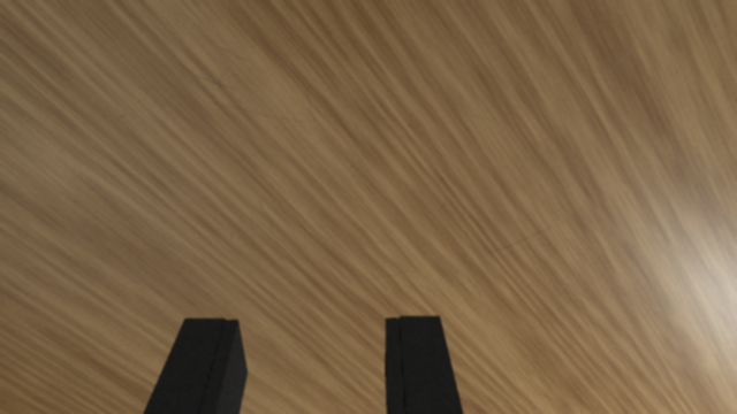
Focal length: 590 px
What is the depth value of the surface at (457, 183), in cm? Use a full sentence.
From where the picture was taken, the surface at (457, 183) is about 18.8 centimetres away.
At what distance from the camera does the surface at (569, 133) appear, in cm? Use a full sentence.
The distance from the camera to the surface at (569, 133) is 17.9 centimetres.
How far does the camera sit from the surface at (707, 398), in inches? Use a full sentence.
From the lens, the surface at (707, 398) is about 10.0 inches away.
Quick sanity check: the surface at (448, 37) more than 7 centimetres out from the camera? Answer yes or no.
Yes.
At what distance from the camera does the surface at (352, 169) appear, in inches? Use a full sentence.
The surface at (352, 169) appears at a camera distance of 7.3 inches.
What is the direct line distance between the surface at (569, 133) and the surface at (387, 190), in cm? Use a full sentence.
The segment joining the surface at (569, 133) and the surface at (387, 190) has a length of 5.8 centimetres.
